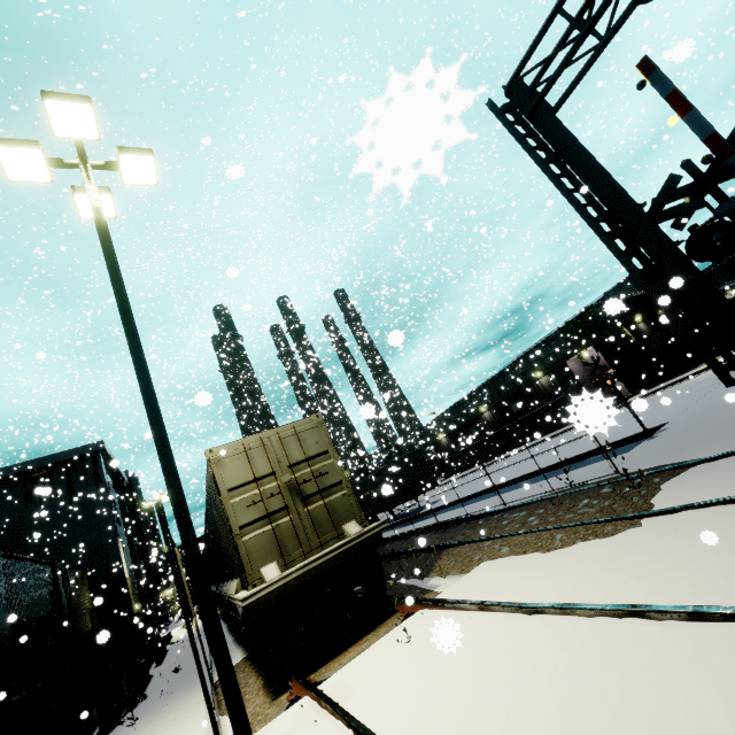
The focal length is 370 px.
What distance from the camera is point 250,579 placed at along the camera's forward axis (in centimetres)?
646

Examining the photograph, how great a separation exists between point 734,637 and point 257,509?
653 centimetres

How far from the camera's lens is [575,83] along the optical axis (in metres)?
8.11

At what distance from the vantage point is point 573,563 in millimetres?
4922

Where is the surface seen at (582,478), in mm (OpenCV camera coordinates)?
(6340, 3263, 10820)

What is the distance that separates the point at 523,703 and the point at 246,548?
5.15m

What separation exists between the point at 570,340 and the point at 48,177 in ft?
117

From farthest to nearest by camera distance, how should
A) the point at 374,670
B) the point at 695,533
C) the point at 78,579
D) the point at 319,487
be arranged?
the point at 78,579, the point at 319,487, the point at 374,670, the point at 695,533

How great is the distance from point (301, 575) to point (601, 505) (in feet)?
18.0

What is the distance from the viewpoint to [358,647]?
20.2 feet

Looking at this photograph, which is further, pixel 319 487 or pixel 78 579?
pixel 78 579

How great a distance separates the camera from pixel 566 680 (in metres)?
2.89

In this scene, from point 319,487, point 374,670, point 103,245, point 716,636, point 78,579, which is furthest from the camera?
point 78,579

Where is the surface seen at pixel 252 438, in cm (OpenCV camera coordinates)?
(-241, 147, 766)

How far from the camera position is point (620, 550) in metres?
4.60

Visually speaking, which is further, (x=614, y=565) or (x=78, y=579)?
(x=78, y=579)

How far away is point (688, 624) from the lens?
2850 mm

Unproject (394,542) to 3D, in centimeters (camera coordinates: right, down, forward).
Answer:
(113, 736, 1545)

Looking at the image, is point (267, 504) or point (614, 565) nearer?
point (614, 565)

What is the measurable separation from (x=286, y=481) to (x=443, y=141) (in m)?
7.74

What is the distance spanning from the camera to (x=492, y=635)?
13.5 ft

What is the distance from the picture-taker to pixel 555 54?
7.66 meters

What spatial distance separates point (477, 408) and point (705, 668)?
4369 centimetres
